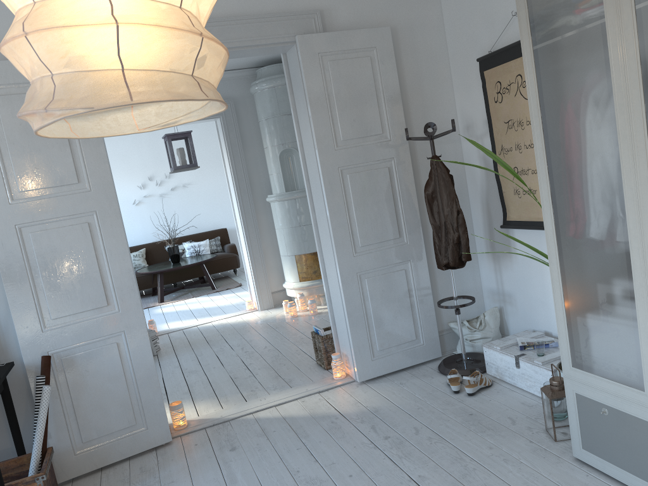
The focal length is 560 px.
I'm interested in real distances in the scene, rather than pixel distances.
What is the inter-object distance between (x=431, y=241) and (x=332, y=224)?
82 cm

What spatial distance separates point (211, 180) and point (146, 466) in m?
7.71

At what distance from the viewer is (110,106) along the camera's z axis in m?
0.75

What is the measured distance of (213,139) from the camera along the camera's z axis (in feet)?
34.0

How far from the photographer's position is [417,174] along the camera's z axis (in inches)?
157

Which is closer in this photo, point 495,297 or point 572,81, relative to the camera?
point 495,297

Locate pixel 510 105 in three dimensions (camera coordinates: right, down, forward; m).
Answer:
(1.16, -0.91, 3.47)

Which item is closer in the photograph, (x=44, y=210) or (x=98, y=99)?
(x=98, y=99)

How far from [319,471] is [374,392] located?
95 centimetres

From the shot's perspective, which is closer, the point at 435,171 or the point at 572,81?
the point at 435,171

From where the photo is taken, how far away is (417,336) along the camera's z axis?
3999 mm

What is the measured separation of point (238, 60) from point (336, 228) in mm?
3117

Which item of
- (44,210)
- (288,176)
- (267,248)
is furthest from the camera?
(267,248)

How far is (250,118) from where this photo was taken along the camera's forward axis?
660cm

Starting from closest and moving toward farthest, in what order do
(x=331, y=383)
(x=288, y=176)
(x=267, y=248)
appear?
(x=331, y=383) < (x=288, y=176) < (x=267, y=248)

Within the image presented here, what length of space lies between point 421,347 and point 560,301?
1.70m

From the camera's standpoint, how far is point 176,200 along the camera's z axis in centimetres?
1023

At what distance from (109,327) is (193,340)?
2718mm

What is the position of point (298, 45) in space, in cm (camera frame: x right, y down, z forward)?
(-16, -132, 356)

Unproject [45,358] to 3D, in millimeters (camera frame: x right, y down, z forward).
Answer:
(-1512, 572, 3051)

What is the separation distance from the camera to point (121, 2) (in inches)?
30.2

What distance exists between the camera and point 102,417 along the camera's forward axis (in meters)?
3.27

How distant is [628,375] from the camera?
13.6 feet
